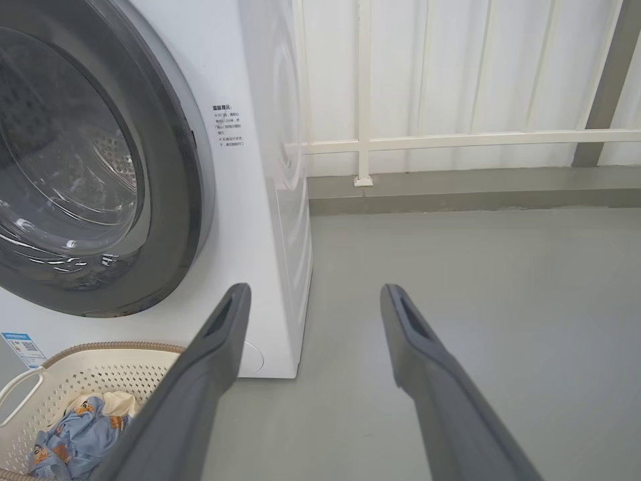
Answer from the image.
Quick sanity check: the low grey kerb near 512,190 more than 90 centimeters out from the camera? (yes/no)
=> Yes.
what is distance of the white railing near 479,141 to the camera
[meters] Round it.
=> Maybe 1.18 meters.
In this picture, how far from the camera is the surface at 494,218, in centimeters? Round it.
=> Approximately 112 centimeters.
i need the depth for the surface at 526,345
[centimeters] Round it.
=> Looks like 66 centimeters.
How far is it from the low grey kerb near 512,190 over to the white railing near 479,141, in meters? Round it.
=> ~0.21 meters
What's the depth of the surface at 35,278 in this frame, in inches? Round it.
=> 18 inches from the camera.
